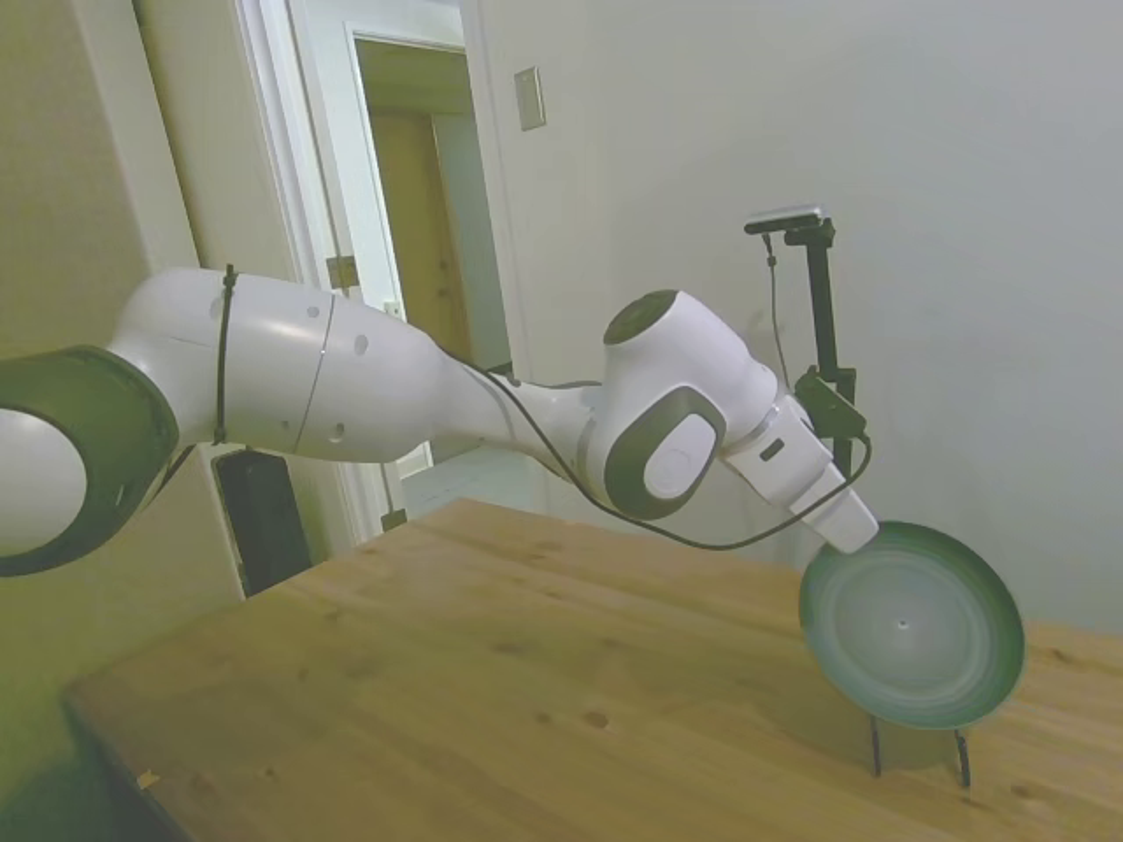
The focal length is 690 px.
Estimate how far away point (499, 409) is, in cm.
58.5
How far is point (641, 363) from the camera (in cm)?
52.3
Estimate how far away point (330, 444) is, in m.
0.433
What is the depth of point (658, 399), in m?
0.520
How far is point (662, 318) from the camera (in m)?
0.520
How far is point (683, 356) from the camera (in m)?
0.525
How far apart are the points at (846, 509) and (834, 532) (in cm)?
2.2
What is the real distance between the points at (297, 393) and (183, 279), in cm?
8.9
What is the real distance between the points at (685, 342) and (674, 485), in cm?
10.8
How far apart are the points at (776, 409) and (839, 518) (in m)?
0.098
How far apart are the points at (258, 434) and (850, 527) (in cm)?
43.8
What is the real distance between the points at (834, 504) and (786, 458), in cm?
5.1
